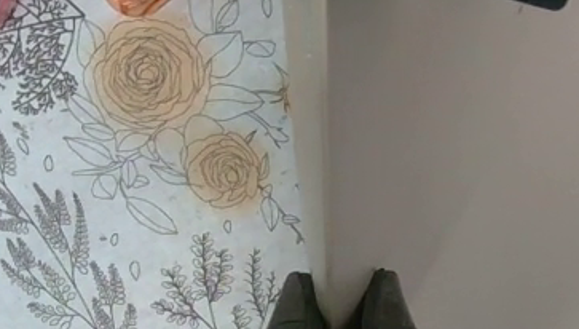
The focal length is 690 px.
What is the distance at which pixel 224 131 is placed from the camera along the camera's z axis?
24.8 centimetres

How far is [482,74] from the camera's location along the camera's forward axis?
181mm

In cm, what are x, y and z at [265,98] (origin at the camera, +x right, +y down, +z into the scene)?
(-0.8, -2.3, 24.7)

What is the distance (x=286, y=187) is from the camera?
25.0 cm

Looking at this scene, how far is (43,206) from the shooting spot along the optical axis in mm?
250

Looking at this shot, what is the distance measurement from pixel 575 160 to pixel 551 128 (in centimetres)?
1.7

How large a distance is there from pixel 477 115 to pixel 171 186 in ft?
0.379

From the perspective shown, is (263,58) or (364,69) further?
(263,58)

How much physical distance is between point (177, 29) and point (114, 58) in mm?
24

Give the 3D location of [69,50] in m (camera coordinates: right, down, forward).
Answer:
(-0.074, -0.039, 0.245)

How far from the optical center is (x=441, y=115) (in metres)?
0.177

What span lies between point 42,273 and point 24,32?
0.084 m

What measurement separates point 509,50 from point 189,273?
137 mm

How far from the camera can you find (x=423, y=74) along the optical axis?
173 mm

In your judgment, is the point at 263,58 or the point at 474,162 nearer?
the point at 474,162

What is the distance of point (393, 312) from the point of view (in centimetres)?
11.3

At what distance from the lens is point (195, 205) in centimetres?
25.0

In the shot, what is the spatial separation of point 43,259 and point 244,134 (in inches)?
3.32

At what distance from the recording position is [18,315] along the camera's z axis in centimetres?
25.3

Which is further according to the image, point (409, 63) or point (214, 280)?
point (214, 280)

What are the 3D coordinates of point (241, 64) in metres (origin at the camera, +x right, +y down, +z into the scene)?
(-0.016, -0.034, 0.246)
